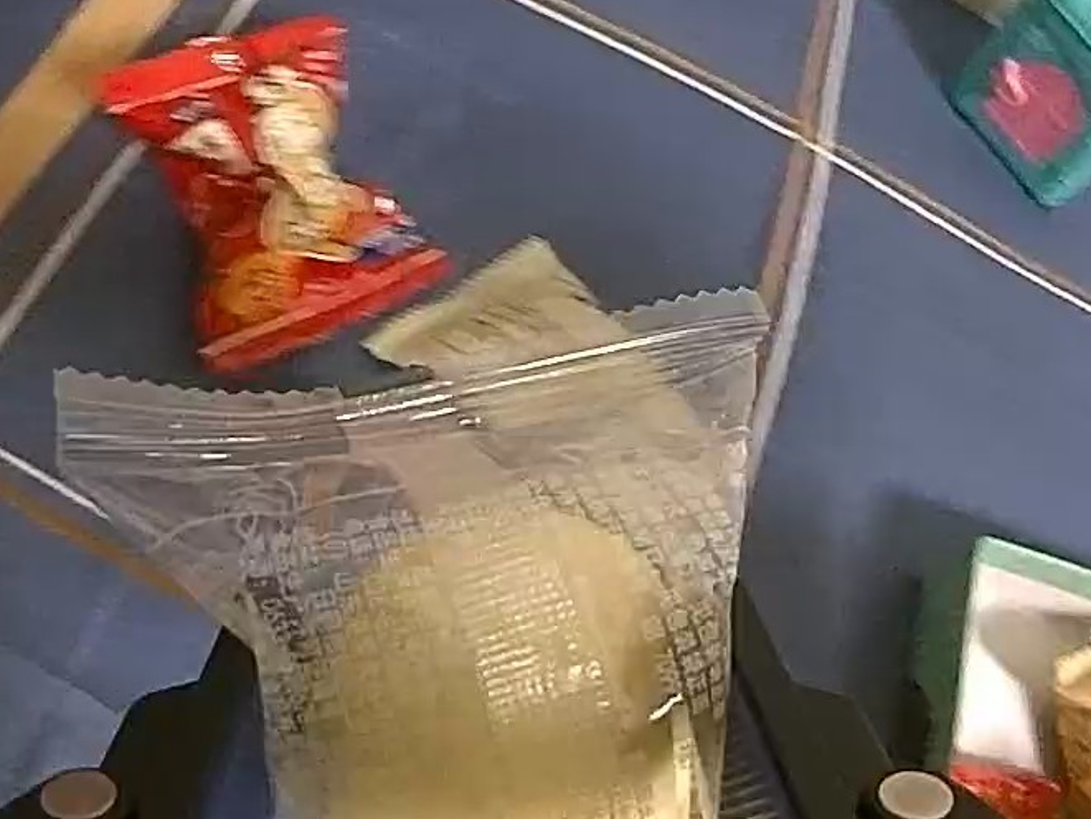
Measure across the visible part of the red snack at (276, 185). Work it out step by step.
Physical size ≈ 8.2 cm
Endpoints: (219, 37), (333, 331)
Size in pixels = √((333 - 219)² + (331 - 37)²) = 315 px
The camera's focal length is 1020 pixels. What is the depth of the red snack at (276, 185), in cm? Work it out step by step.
Depth = focal length × physical size / size in pixels = 1020 × 8.2 / 315 = 26.6 cm
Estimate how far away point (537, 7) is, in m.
0.341
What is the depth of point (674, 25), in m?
0.357
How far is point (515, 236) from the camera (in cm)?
29.4
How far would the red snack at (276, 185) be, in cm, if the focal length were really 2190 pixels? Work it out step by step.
Depth = focal length × physical size / size in pixels = 2190 × 8.2 / 315 = 57.0 cm
